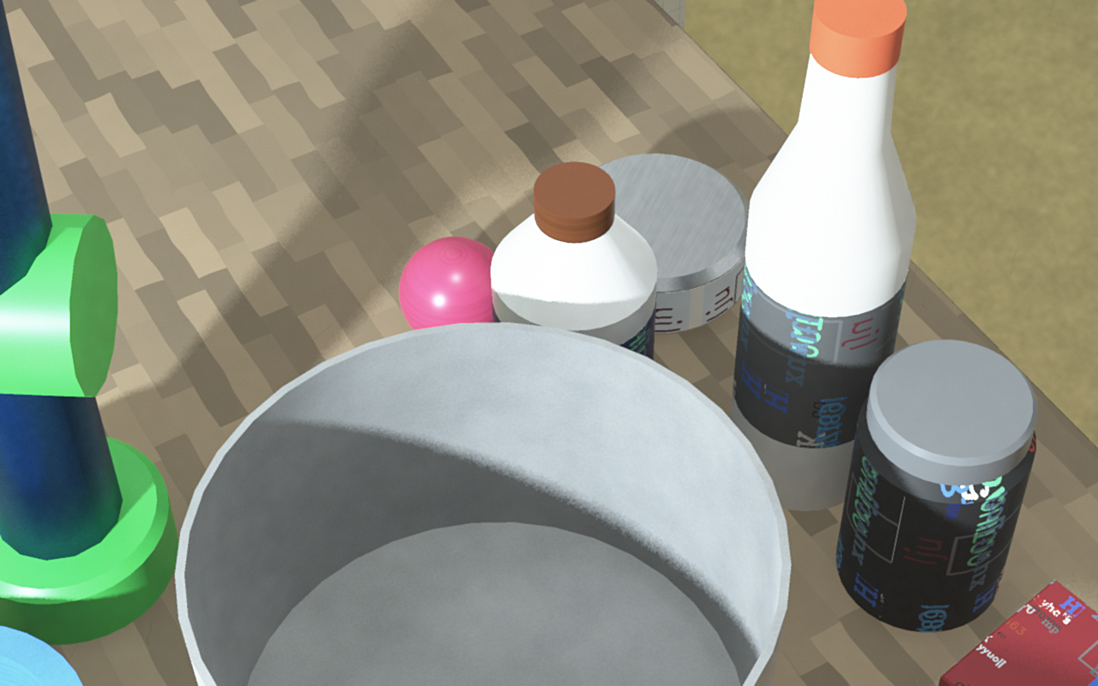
1. I want to know how far the ball at x=448, y=284 is from the camera.
About 84.3 centimetres.
2. I want to know how far the jar at x=936, y=484 is from the camera.
About 71.2 centimetres.
3. I want to know how far the bottle at x=825, y=259 is from the camera.
About 71.3 centimetres.
4. I want to know how far pixel x=389, y=438 is from the camera.
About 76.0 centimetres.
5. I want to know how far pixel x=41, y=270 is from the camera.
About 66.2 centimetres.
